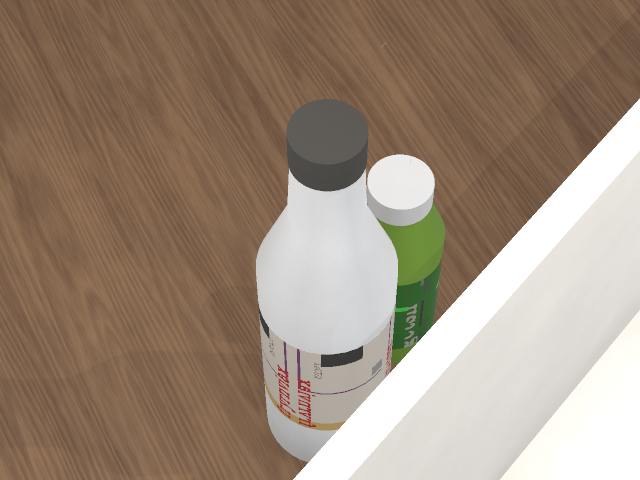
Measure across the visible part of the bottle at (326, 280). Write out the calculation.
Real size ≈ 5.8 cm
Endpoints: (257, 280), (396, 280)
Apparent size = 396 − 257 = 139 px
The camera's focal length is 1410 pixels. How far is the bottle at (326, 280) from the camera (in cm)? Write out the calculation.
Distance = focal length × real size / apparent size = 1410 × 5.8 / 139 = 58.8 cm
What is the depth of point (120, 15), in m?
0.85
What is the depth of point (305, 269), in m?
0.56
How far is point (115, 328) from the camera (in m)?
0.74
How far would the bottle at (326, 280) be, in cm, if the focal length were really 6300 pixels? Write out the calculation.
Distance = focal length × real size / apparent size = 6300 × 5.8 / 139 = 262.9 cm
